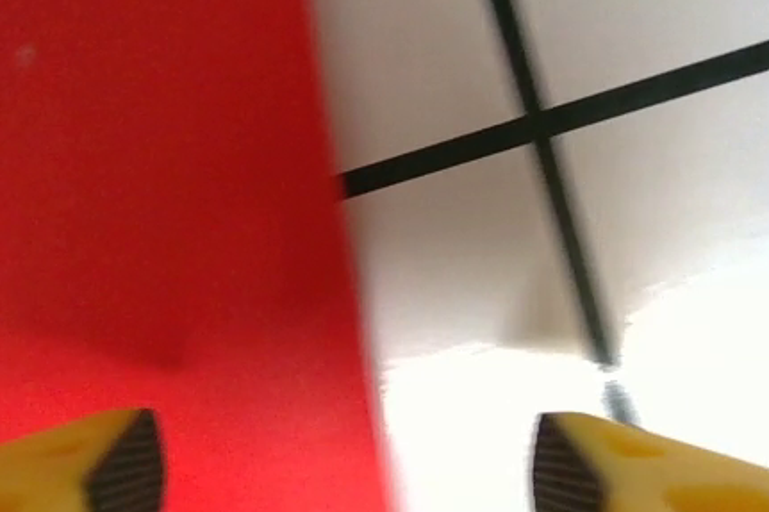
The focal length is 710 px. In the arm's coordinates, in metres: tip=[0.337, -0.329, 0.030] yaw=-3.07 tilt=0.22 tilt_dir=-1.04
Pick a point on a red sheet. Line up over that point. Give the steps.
Red sheet: at (50, 189)
Going straight down, the gripper lands at: (358, 361)
Offset right in the picture ≈ -0.050 m
Offset up in the picture ≈ 0.028 m
Picture right, in the arm's axes = (cos(yaw), sin(yaw)) = (cos(-3.07), sin(-3.07)) = (-0.997, -0.072)
Picture up, in the arm's axes = (-sin(yaw), cos(yaw)) = (0.072, -0.997)
Move = offset right · picture right + offset up · picture up = -0.050 · (-0.997, -0.072) + 0.028 · (0.072, -0.997) = (0.052, -0.024) m
New position = tip + move = (0.337, -0.329) + (0.052, -0.024) = (0.389, -0.353) m
Distance to move = √(0.052² + (-0.024)²) = 0.057 m
Lined up already (within 0.02 m)? 0.057 ≥ 0.02, so no
